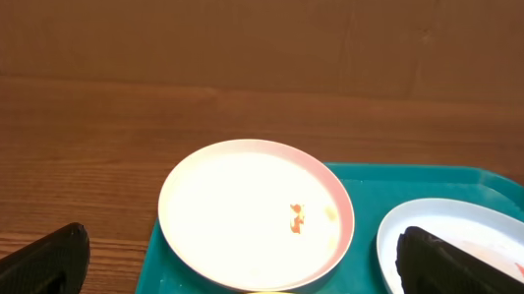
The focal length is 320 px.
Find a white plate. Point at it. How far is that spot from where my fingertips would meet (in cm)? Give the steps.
Where the fingertips would meet: pixel (241, 241), depth ≈ 9.5 cm
White plate: pixel (243, 210), depth ≈ 32.6 cm
Forward = object depth − fingertip depth = 32.6 − 9.5 = 23.1 cm
Right of the fingertips ≈ 0.0 cm
Down from the fingertips ≈ 5.1 cm
Distance = √(forward² + right² + down²) = √(23.1² + 0.0² + 5.1²) = 23.7 cm
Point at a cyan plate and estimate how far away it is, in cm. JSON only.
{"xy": [465, 230], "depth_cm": 32.2}
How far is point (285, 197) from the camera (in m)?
0.342
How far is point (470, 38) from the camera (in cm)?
57.1
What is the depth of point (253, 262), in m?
0.278
